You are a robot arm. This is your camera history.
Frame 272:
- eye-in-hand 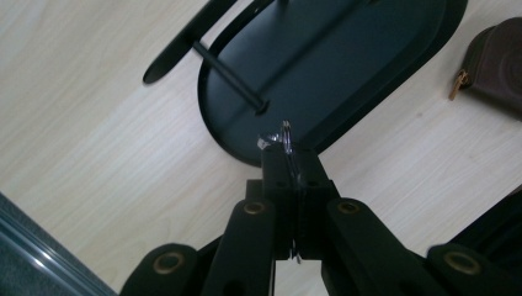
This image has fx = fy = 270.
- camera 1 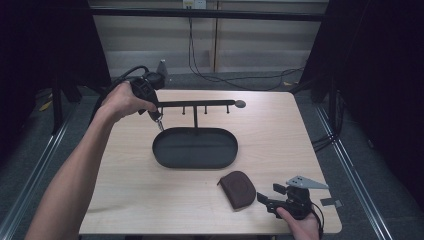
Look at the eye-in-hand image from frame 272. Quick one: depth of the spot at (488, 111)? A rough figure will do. 30 centimetres
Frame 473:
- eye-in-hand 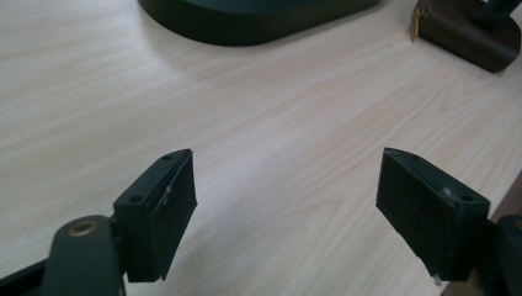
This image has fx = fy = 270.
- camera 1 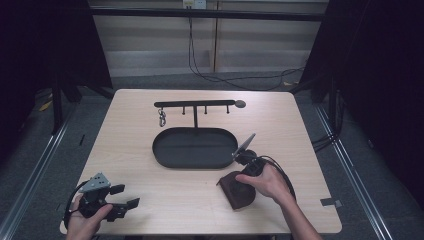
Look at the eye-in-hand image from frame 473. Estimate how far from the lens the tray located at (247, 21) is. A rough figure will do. 20 centimetres
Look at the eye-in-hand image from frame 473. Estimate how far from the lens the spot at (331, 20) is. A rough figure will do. 26 centimetres
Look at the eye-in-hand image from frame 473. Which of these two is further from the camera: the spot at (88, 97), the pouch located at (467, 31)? The pouch located at (467, 31)
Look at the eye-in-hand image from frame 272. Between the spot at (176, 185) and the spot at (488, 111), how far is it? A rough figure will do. 36 centimetres
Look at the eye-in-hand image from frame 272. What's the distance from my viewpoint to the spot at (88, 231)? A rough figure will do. 30 centimetres
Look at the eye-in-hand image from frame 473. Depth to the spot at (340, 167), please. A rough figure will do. 17 centimetres
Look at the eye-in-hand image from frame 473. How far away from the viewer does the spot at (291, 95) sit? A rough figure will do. 20 centimetres
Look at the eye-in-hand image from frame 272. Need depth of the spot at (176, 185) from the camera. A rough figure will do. 30 centimetres
